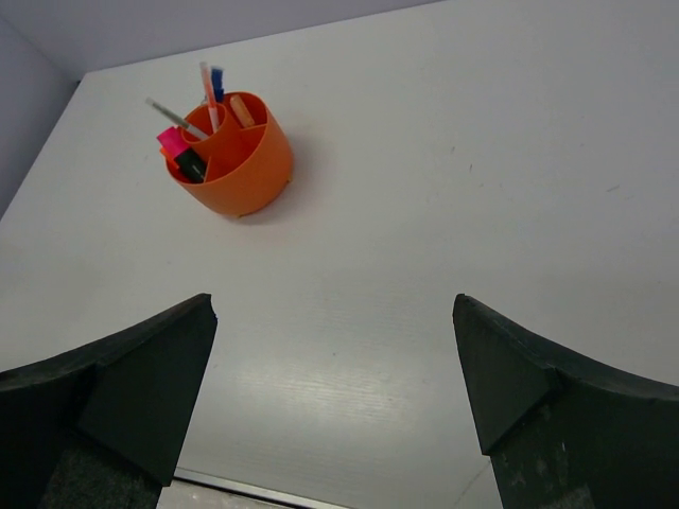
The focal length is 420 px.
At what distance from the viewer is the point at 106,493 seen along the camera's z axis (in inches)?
3.36

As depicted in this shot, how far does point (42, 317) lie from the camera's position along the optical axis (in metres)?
0.605

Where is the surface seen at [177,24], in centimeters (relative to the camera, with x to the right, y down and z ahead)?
(-31.8, -42.1, 76.5)

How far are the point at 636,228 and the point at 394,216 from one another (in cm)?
24.7

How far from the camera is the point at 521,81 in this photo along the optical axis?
528 millimetres

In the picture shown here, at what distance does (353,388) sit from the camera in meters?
0.421

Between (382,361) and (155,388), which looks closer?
(155,388)

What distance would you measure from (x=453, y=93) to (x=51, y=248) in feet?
2.191

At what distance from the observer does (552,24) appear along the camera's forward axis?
55.5 centimetres

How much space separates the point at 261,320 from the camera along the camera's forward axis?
1.604 ft

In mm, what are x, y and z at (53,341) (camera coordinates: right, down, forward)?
(-415, 127, 578)

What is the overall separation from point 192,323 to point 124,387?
38 mm

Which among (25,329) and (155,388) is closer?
(155,388)

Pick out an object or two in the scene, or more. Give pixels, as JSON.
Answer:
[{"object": "thin pens", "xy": [171, 112]}]

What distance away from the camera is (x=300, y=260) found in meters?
0.510

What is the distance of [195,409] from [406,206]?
1.101 feet

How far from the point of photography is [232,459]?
16.77 inches
